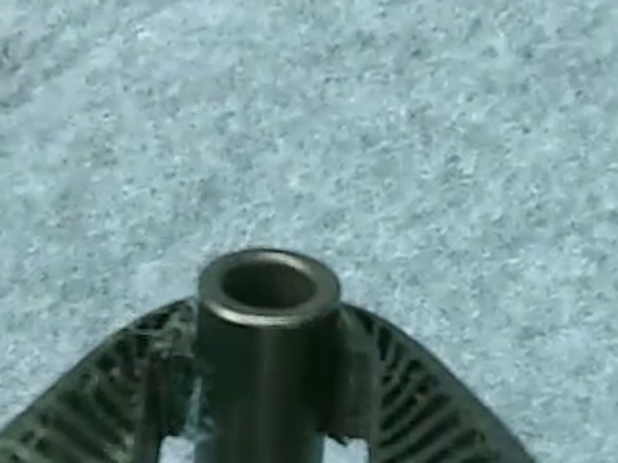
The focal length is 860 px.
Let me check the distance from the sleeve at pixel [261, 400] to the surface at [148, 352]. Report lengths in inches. approx. 0.6 in
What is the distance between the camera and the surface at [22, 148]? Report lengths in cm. approx. 17.8 cm
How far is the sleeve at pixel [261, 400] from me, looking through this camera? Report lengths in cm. approx. 11.4 cm
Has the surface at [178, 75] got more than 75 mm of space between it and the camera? yes
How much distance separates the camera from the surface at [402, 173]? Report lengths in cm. approx. 17.4 cm
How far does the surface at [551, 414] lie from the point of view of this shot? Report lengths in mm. approx. 174 mm
